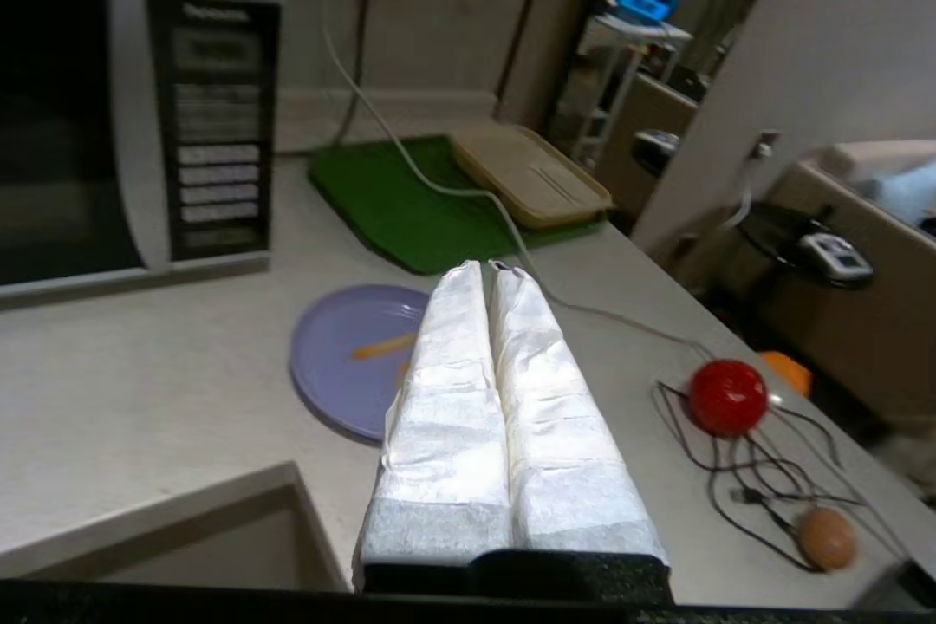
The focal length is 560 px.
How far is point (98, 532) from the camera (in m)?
0.394
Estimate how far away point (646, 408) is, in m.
0.596
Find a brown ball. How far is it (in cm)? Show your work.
Position in the image: (825, 538)
Edge pixels: (808, 556), (847, 521)
Apparent size = √((847 − 808)² + (556 − 521)²) = 52 px
Real size ≈ 4.6 cm
Depth = focal length × real size ÷ apparent size = 560 × 4.6 ÷ 52 = 49.5 cm
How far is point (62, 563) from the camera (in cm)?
38.1
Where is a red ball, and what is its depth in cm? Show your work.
Position in the image: (728, 397)
Edge pixels: (706, 431), (746, 363)
Apparent size = √((746 − 706)² + (431 − 363)²) = 79 px
Real size ≈ 7.7 cm
Depth = focal length × real size ÷ apparent size = 560 × 7.7 ÷ 79 = 54.6 cm
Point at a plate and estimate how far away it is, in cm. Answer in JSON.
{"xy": [346, 347], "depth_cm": 55.7}
